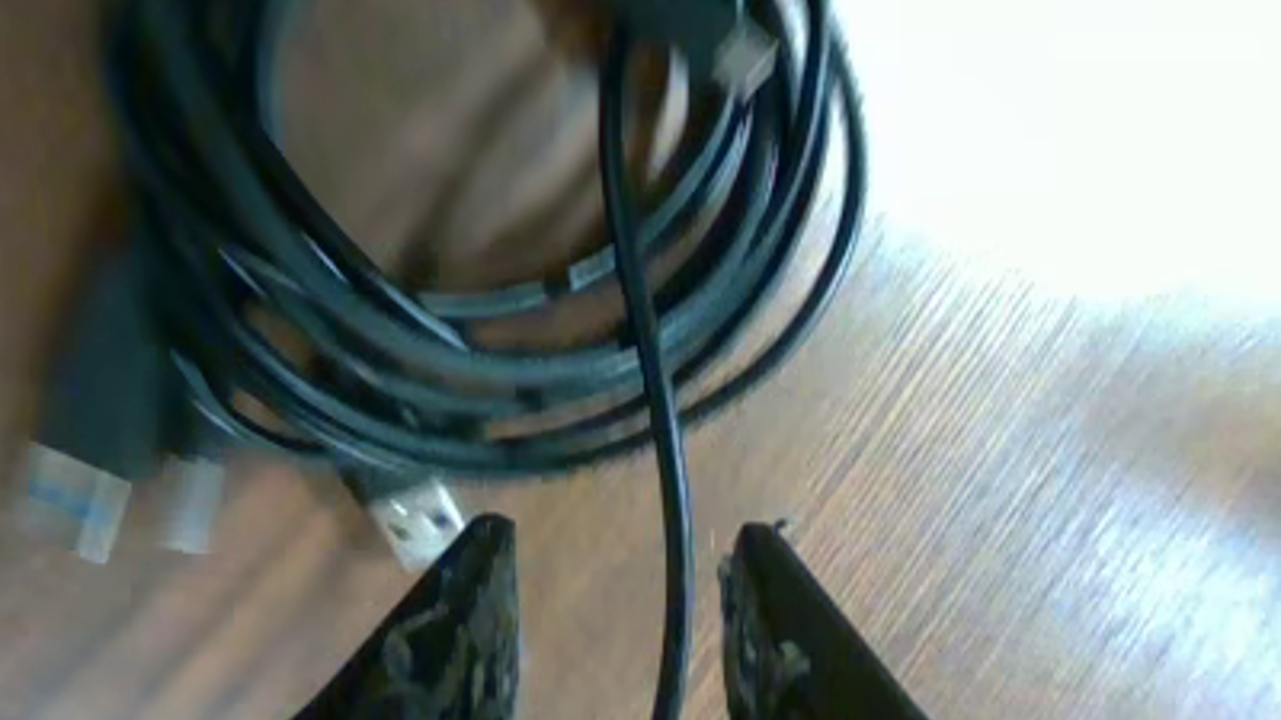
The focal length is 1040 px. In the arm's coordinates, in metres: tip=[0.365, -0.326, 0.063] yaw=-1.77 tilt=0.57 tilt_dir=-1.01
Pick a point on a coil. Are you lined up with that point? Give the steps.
Coil: pixel (485, 382)
Where the gripper would land: (458, 403)
Offset right in the picture ≈ 0.005 m
Offset up in the picture ≈ 0.003 m
Picture right, in the arm's axes = (cos(yaw), sin(yaw)) = (cos(-1.77), sin(-1.77)) = (-0.198, -0.980)
Picture up, in the arm's axes = (-sin(yaw), cos(yaw)) = (0.980, -0.198)
Move = offset right · picture right + offset up · picture up = 0.005 · (-0.198, -0.980) + 0.003 · (0.980, -0.198) = (0.002, -0.005) m
New position = tip + move = (0.365, -0.326) + (0.002, -0.005) = (0.367, -0.331) m
Distance to move = √(0.002² + (-0.005)²) = 0.005 m
Lined up (within 0.02 m)? 0.005 < 0.02, so yes
